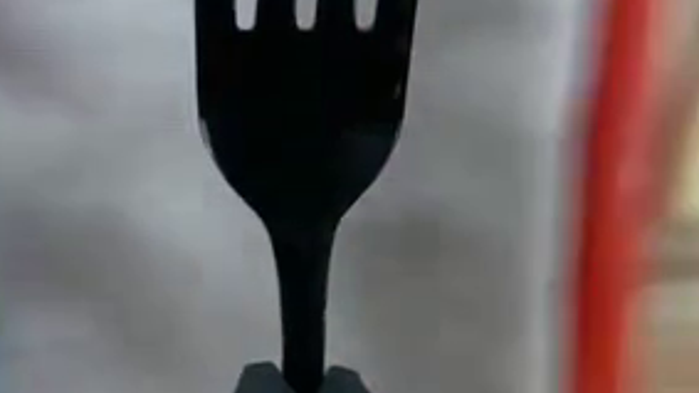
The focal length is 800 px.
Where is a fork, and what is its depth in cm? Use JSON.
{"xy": [300, 85], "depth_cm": 10.2}
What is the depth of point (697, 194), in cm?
14.6
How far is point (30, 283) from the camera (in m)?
0.13
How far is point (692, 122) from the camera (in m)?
0.15
